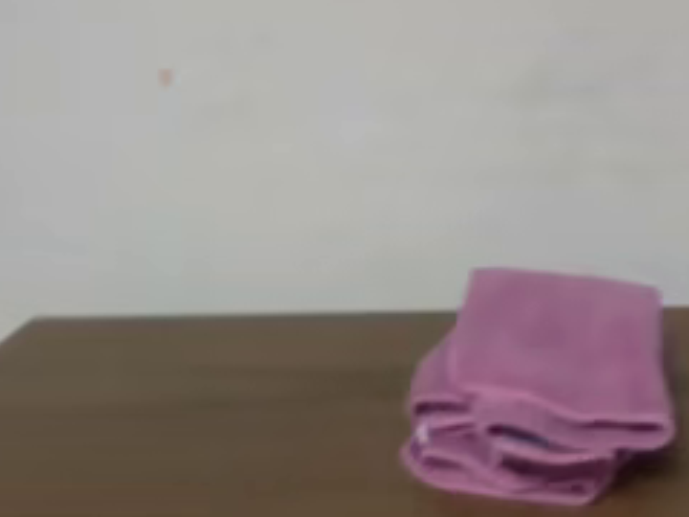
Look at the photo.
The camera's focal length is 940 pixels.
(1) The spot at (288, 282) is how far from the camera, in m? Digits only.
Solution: 0.769
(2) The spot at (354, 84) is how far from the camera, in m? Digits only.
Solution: 0.684
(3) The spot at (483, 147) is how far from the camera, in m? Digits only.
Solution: 0.662
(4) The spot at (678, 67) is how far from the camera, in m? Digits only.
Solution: 0.588
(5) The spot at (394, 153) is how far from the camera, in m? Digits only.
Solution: 0.691
